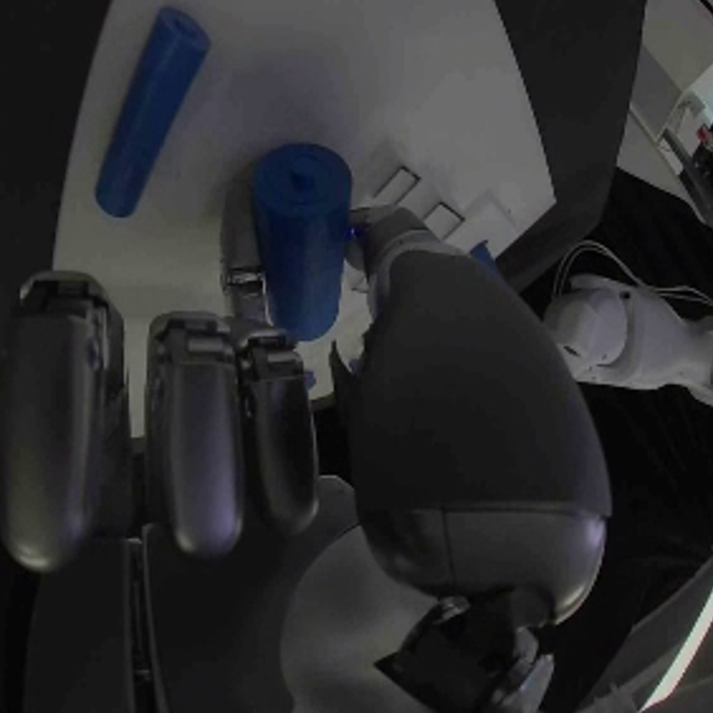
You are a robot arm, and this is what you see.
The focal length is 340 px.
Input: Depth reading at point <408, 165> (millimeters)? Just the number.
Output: 144
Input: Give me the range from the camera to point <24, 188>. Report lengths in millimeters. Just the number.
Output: 63
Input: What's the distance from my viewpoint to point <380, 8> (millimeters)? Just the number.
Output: 77
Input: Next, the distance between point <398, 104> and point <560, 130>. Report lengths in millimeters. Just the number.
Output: 161
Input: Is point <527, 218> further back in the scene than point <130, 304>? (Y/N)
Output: Y.
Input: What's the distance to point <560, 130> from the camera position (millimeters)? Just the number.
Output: 195
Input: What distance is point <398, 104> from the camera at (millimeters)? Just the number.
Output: 112
